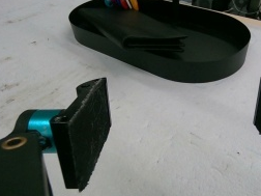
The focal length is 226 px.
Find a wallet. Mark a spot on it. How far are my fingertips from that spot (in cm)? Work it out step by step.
Where the fingertips would meet: pixel (182, 117), depth ≈ 11.2 cm
Wallet: pixel (139, 32), depth ≈ 27.5 cm
Forward = object depth − fingertip depth = 27.5 − 11.2 = 16.3 cm
Right of the fingertips ≈ -4.0 cm
Down from the fingertips ≈ -9.4 cm
Straight-line distance = √(forward² + right² + down²) = √(16.3² + (-4.0)² + (-9.4)²) = 19.2 cm
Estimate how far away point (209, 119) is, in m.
0.227
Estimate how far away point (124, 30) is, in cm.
27.5
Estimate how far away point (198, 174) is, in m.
0.182
